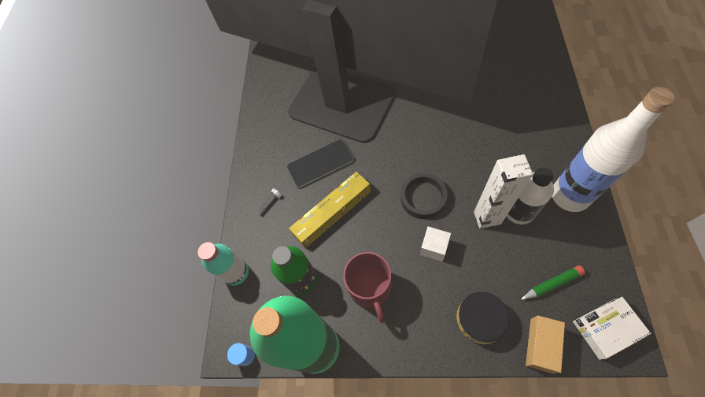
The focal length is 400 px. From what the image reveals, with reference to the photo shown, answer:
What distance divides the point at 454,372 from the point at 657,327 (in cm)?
124.2

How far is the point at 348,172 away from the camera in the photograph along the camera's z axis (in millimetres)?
873

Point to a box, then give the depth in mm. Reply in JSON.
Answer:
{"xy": [611, 328], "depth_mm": 666}

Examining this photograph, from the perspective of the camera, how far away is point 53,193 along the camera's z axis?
24.10 inches

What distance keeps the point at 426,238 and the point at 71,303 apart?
1.973 feet

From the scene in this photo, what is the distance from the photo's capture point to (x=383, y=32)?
0.700 m

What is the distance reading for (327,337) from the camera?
0.593 m

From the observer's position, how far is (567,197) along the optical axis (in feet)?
2.483

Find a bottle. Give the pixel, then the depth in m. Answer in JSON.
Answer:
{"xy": [609, 153], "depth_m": 0.619}

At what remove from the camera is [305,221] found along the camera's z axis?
79.0 cm

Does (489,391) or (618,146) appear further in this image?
(489,391)

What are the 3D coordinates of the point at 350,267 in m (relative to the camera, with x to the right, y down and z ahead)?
(-0.004, 0.124, 0.722)

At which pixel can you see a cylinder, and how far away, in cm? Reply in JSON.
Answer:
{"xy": [241, 354], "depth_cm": 68.8}

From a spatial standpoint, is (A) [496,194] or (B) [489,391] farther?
(B) [489,391]

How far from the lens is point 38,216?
23.06 inches

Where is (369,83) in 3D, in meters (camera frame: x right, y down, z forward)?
(0.040, -0.274, 0.959)

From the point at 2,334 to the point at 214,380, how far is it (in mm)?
705

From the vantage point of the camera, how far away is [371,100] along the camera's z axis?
0.937 meters

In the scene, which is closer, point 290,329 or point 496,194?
point 290,329

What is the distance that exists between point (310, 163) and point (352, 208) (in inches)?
5.57
